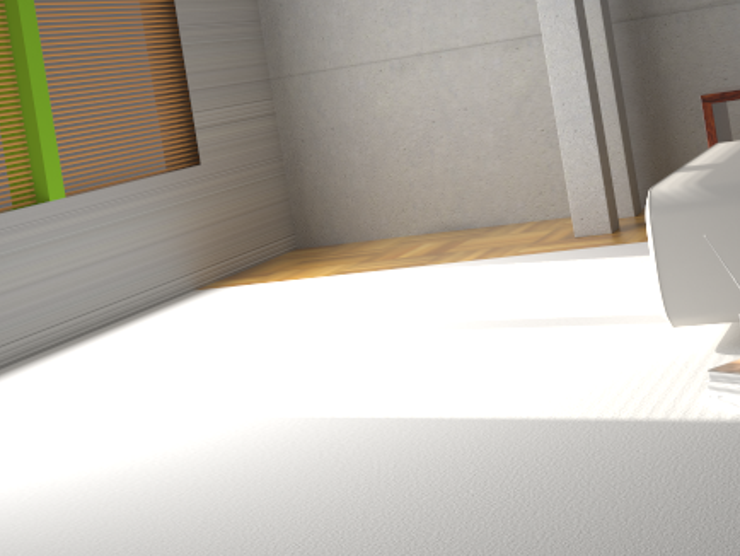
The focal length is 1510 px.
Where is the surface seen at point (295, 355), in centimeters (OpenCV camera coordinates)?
(-28, 29, 586)

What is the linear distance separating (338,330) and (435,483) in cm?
252

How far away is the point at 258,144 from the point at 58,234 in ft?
7.47

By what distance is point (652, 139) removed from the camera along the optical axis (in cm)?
866

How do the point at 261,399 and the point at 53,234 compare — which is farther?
the point at 53,234

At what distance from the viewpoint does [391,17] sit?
910cm

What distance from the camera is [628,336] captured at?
5.19 meters

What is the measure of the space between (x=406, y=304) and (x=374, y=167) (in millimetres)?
2776

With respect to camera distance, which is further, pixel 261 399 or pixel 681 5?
pixel 681 5

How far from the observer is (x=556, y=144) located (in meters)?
8.87

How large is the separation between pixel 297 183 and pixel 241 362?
374 cm

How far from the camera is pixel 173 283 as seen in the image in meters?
8.14

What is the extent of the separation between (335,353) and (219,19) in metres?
3.71

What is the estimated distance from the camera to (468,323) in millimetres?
5950

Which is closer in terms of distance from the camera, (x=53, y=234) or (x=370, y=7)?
(x=53, y=234)

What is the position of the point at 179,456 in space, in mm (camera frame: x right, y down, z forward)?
(-558, 515, 4527)

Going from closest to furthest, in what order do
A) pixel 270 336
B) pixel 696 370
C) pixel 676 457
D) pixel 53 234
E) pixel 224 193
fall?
pixel 676 457 < pixel 696 370 < pixel 270 336 < pixel 53 234 < pixel 224 193

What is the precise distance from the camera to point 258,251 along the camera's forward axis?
9107 mm

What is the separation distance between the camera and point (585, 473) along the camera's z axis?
3.67m

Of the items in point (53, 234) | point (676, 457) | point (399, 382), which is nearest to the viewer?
point (676, 457)

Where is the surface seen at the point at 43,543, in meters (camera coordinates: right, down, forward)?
(-0.81, 0.65, 3.84)

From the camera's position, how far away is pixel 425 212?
30.4 ft

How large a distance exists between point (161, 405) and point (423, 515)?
1971mm
